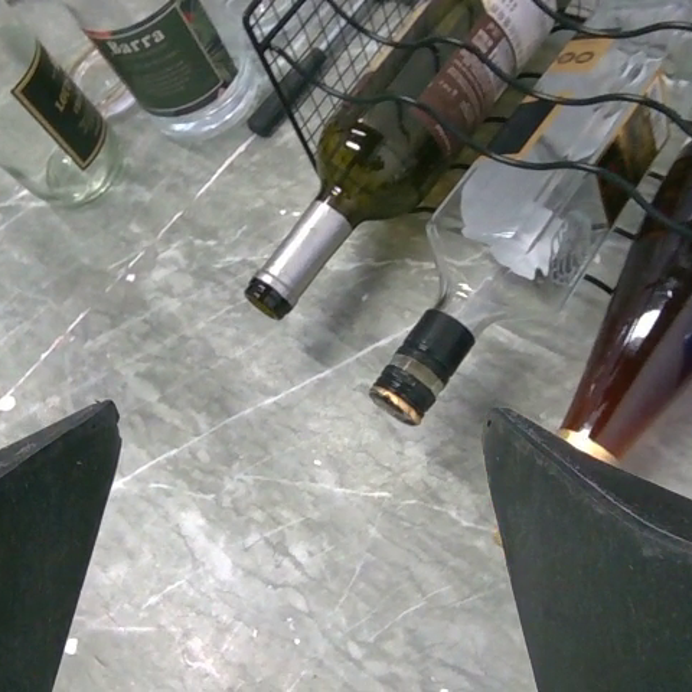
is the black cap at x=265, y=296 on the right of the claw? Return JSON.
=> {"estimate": false}
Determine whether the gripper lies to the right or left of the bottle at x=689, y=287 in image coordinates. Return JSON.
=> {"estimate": "left"}
